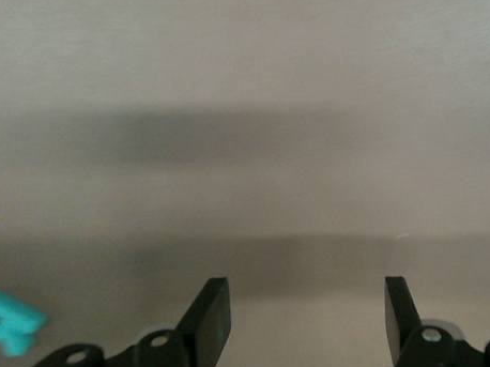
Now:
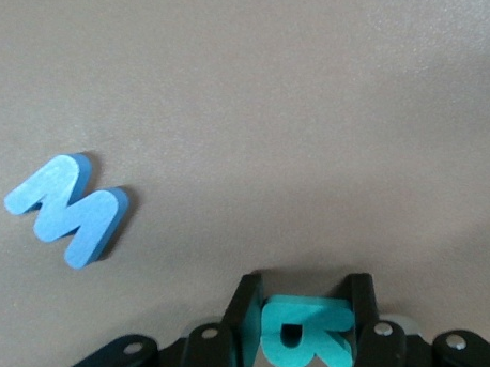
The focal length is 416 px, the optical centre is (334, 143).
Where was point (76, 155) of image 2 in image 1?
out of view
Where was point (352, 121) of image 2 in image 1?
[61, 207]
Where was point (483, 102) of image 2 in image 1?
[145, 225]
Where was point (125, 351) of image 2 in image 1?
on the gripper
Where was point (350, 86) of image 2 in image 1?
[65, 185]
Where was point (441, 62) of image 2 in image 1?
[126, 192]
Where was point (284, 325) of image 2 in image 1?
out of view
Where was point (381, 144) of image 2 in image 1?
[75, 228]
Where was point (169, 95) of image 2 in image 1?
out of view
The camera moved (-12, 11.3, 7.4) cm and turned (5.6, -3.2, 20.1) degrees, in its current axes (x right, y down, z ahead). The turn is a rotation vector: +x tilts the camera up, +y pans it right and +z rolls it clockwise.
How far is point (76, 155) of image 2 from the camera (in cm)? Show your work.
In image 1: out of view, so can't triangulate
Estimated depth ≈ 15.2 cm
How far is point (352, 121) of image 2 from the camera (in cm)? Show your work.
In image 1: (61, 207)
Lens distortion: small
With the camera's turn undone = (61, 207) rotated by (-5.6, 3.2, -20.1) degrees = (130, 332)
Parallax in x = 130 - 352 = -222 px
Pixels from centre = 130 - 334 = -204 px
Depth = (focal length · move right - pixels from centre · move ahead) / parallax = (416 · (-12) - (-204) · 7.4) / (-222) = (-4992 - (-1509.6)) / (-222) = -3482.4 / (-222) = 15.7 cm
